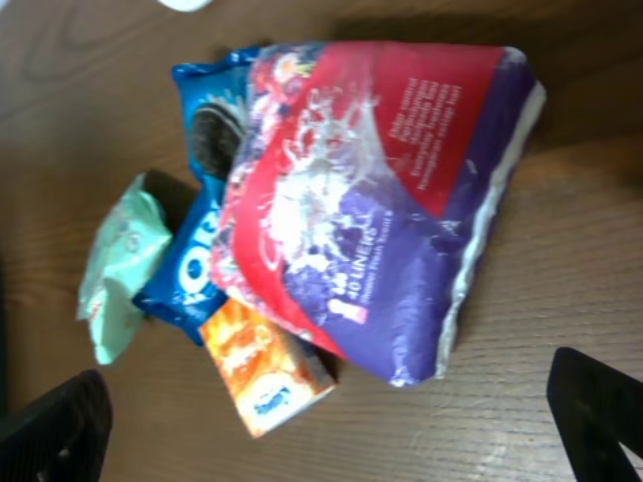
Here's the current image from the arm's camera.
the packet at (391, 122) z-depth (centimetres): 16
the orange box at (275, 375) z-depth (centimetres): 22
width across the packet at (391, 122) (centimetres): 11
